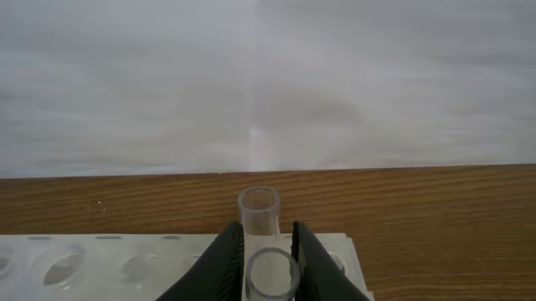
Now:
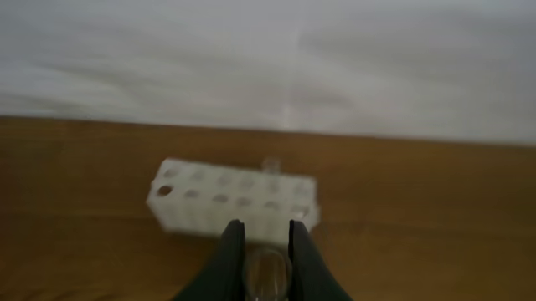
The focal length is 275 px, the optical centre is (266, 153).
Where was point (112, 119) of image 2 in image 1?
out of view
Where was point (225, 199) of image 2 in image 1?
out of view
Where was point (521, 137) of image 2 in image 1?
out of view
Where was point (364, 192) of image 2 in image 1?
[407, 260]
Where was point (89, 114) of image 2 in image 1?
out of view
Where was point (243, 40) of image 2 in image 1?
[172, 12]
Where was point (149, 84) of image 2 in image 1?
[24, 107]
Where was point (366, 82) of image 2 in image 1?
[376, 80]
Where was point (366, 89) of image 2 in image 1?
[377, 91]
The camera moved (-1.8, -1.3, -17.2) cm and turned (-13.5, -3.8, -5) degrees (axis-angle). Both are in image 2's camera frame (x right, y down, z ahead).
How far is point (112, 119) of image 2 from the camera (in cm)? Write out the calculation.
In image 1: out of view, so can't triangulate
Depth by eye ≈ 47.3 cm
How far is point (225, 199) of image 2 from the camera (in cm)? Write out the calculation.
In image 1: out of view, so can't triangulate
Depth by eye ≈ 30.3 cm
